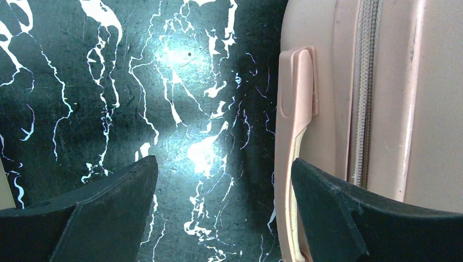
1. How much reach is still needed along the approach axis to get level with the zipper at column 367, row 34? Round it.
Approximately 2 cm
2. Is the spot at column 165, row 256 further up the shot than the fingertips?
No
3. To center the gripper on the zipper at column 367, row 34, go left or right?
Right
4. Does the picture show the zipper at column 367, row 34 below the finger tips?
No
